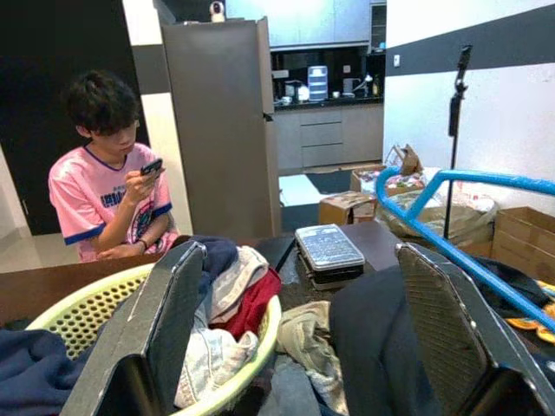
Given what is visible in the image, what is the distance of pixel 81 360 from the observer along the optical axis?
371mm

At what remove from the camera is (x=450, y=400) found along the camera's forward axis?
0.079 meters

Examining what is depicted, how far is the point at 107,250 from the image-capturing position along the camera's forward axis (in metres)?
1.197

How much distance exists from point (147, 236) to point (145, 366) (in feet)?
4.351

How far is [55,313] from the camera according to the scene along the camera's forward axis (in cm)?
46.8

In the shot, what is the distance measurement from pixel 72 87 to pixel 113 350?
1188mm

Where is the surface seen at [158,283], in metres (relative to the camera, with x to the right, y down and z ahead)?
(-0.028, 0.017, 0.082)

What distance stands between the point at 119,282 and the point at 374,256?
48.6 centimetres

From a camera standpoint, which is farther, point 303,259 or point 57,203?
point 57,203

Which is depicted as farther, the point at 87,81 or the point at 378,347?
the point at 87,81

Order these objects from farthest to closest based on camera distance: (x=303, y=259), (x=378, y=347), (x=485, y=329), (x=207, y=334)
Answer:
(x=303, y=259) → (x=207, y=334) → (x=378, y=347) → (x=485, y=329)

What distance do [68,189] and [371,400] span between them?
113.1 centimetres

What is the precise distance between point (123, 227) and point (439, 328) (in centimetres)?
122.0

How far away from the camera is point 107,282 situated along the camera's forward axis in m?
0.522

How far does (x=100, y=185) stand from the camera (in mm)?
1179

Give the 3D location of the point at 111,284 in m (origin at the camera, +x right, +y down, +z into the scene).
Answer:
(-0.251, 0.112, 0.522)

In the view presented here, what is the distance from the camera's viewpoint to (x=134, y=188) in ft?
3.486

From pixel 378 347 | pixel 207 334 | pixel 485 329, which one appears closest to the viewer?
pixel 485 329

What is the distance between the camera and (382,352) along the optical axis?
25.8 centimetres

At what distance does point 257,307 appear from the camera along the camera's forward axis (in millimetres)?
431

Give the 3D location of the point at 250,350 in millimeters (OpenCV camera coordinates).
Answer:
(-31, 140, 351)

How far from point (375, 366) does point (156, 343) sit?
229 mm

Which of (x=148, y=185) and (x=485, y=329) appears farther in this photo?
(x=148, y=185)
